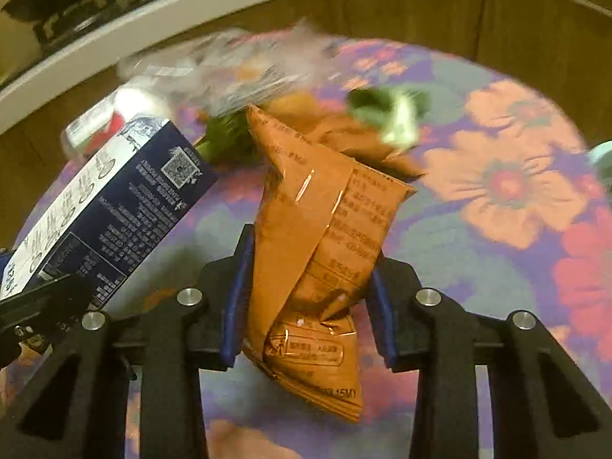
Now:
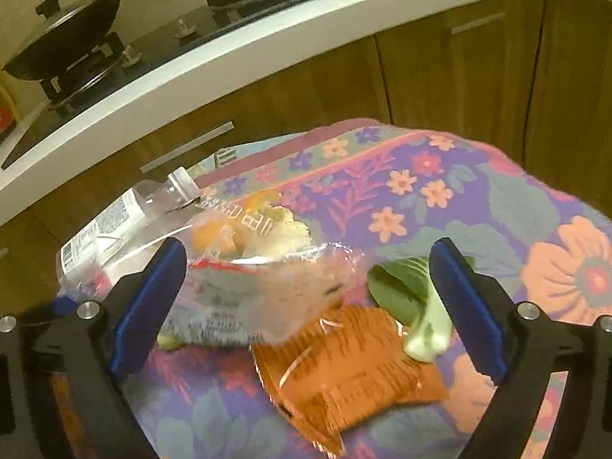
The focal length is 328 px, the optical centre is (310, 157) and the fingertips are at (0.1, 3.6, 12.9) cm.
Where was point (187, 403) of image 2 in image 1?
[190, 224]
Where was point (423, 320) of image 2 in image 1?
[392, 122]
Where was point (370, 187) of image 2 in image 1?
[341, 66]
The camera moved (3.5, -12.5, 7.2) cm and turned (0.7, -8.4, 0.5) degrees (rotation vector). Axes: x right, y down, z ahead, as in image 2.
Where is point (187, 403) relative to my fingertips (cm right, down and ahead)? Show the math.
Same point in image 1: (190, 224)
Lens distortion: too large to triangulate
Depth: about 17.8 cm
Right of the camera: about -9.1 cm
Down from the camera: about 18.2 cm
Offset = (right, down, depth) - fingertips = (-9.1, 18.2, 17.8) - (0.1, 3.6, 12.9) = (-9.2, 14.6, 4.9) cm
Is that point where the fingertips would close? no
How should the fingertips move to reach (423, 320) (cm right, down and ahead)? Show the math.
Same point in image 1: (392, 122)
Lens distortion: too large to triangulate
Depth: about 16.9 cm
Right of the camera: about 6.7 cm
Down from the camera: about 9.7 cm
Offset = (right, down, depth) - fingertips = (6.7, 9.7, 16.9) - (0.1, 3.6, 12.9) = (6.6, 6.1, 4.0) cm
Is that point where the fingertips would close? no
